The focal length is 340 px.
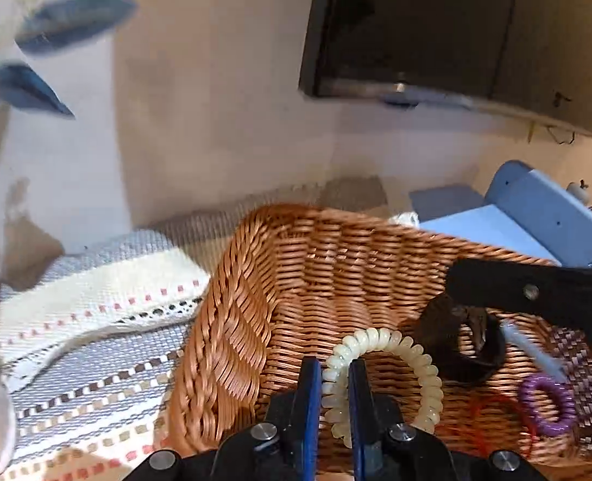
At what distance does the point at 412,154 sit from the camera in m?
0.36

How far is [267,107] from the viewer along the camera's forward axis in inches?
9.84

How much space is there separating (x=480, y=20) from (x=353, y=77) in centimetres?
9.8

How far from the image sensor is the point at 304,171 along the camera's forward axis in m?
0.31

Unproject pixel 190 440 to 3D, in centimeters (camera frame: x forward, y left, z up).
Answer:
(10.7, 4.3, -7.4)

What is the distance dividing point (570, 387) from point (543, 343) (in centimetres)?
5.1

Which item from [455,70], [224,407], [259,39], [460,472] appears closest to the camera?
[460,472]

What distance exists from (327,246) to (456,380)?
128 millimetres

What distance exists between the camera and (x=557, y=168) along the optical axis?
0.61 meters

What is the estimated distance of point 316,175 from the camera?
31.7 cm

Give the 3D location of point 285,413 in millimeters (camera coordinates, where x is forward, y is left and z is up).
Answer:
(84, 4, -48)

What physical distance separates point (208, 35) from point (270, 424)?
0.23 metres

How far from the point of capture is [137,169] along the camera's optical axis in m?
0.23

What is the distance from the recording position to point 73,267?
0.695 feet

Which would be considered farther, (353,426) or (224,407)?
(224,407)

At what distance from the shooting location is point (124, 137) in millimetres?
207

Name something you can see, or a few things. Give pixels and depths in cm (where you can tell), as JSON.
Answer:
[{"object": "striped woven mat", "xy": [84, 354], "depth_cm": 19.8}, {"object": "pale clip", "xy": [530, 349], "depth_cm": 20.2}, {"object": "wicker basket", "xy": [285, 300], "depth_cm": 23.8}, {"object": "dark screen", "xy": [476, 12], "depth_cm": 14.1}, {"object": "cream coil bracelet", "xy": [397, 349]}, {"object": "red cord", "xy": [497, 409]}]

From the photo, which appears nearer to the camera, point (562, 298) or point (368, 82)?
point (562, 298)
